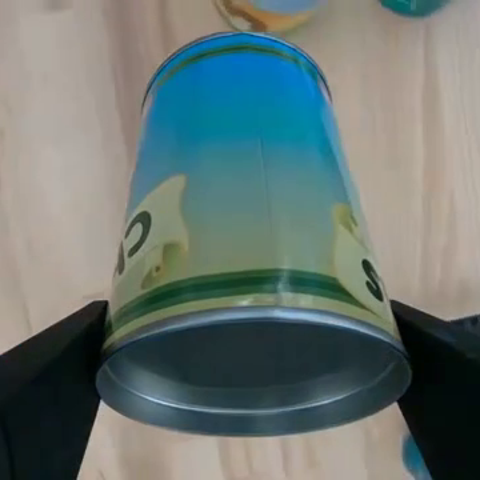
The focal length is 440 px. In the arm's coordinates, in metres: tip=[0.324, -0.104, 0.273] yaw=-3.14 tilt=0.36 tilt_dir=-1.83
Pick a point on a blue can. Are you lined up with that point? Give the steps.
Blue can: pixel (250, 228)
Where the gripper would land: (250, 316)
Offset right in the picture ≈ -0.005 m
Offset up in the picture ≈ 0.021 m
Picture right, in the arm's axes = (cos(yaw), sin(yaw)) = (cos(-3.14), sin(-3.14)) = (-1.000, -0.002)
Picture up, in the arm's axes = (-sin(yaw), cos(yaw)) = (0.002, -1.000)
Move = offset right * picture right + offset up * picture up = -0.005 * (-1.000, -0.002) + 0.021 * (0.002, -1.000) = (0.005, -0.021) m
New position = tip + move = (0.324, -0.104) + (0.005, -0.021) = (0.329, -0.125) m
Length of the move = sqrt(0.005^2 + (-0.021)^2) = 0.022 m
Lined up (within 0.02 m)? 0.022 >= 0.02, so no
